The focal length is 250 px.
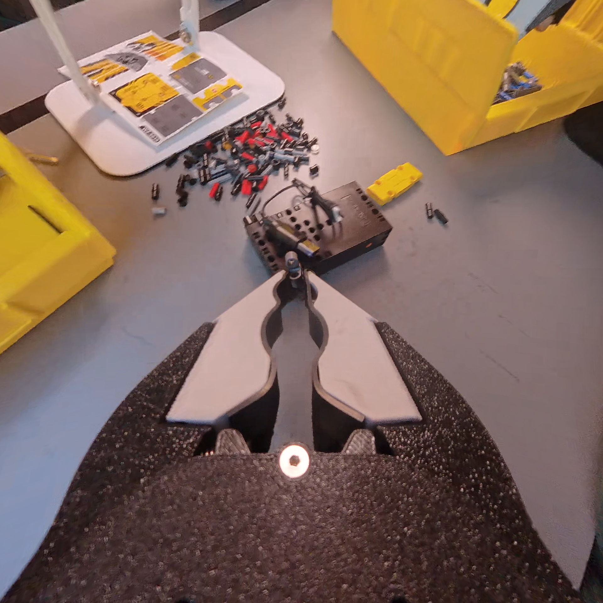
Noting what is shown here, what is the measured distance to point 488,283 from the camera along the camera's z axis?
0.712 feet

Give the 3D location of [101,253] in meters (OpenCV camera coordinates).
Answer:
(-0.138, -0.033, 0.175)

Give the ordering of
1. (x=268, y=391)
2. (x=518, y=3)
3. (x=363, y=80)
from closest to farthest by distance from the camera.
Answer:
(x=268, y=391), (x=518, y=3), (x=363, y=80)

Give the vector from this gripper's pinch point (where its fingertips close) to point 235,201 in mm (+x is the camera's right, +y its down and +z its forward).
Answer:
(-63, -80, 87)

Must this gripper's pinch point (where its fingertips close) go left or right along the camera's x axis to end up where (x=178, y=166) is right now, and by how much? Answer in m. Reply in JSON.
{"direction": "left", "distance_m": 0.123}

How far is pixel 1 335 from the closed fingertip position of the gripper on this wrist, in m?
0.19

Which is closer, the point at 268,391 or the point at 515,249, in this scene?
the point at 268,391

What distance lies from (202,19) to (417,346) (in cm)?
50.6

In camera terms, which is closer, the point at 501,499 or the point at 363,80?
the point at 501,499

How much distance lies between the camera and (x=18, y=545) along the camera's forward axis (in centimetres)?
14.3

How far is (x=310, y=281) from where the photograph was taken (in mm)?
126

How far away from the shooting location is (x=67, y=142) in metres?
0.26

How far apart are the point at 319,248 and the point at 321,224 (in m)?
0.02

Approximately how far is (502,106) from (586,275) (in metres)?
0.17

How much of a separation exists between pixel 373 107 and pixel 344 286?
0.24 meters

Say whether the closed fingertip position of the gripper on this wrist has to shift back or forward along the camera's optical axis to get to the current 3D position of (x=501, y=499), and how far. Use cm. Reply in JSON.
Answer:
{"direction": "back", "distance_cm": 10.2}

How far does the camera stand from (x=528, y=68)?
1.052ft

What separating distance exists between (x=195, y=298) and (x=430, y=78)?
11.99 inches

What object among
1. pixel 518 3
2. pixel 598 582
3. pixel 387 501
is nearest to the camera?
pixel 387 501

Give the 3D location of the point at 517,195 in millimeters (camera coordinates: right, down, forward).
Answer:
(217, -107, 255)

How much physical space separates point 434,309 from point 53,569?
0.741 ft

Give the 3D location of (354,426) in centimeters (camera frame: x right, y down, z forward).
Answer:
(1.4, 3.3, 6.8)

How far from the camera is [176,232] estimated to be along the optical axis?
0.735 feet

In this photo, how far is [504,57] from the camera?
0.607 feet

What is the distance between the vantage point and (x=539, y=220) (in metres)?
0.24

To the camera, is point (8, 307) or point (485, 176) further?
point (485, 176)

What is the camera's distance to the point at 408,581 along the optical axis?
1.50 inches
